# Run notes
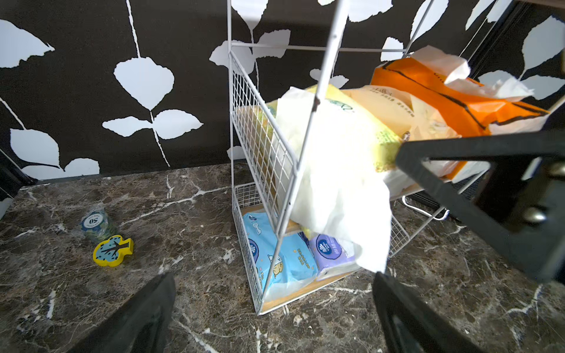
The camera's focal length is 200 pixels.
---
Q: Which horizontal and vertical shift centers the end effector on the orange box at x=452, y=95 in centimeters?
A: 18.4 right / 6.1 up
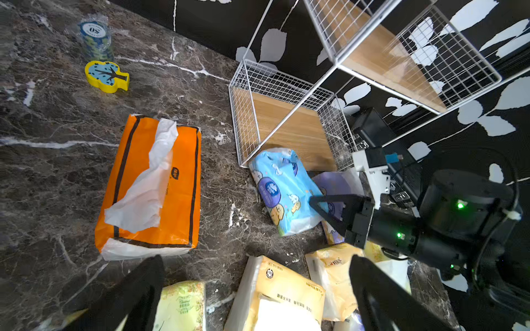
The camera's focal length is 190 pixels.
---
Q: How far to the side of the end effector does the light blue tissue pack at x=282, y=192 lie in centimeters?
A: 3.9 right
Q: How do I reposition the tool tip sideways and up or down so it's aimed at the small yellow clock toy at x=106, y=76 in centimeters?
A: 24.3 left / 6.7 up
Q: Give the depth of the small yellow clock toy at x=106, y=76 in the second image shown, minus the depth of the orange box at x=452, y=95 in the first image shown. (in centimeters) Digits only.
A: 8.6
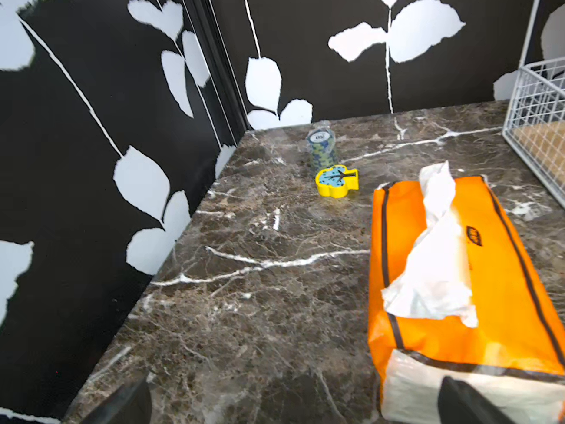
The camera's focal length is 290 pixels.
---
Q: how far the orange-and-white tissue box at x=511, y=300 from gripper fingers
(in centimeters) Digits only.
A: 12.8
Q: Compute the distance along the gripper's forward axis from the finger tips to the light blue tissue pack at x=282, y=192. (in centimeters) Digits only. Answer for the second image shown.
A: 20.3
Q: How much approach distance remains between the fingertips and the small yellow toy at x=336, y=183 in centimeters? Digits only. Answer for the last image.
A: 29.1
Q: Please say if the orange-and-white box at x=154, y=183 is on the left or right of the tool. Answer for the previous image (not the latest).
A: left
